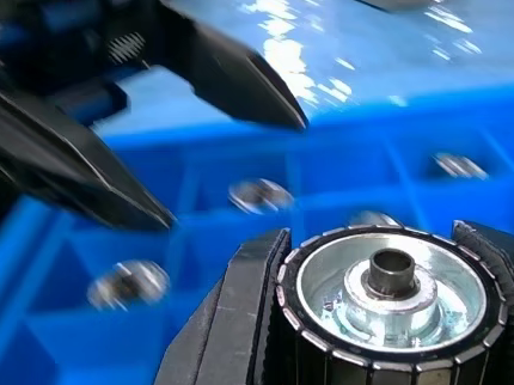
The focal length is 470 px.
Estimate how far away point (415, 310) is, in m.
0.069
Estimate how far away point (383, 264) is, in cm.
7.5
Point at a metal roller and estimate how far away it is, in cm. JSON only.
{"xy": [392, 310], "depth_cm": 6.9}
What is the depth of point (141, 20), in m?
0.170
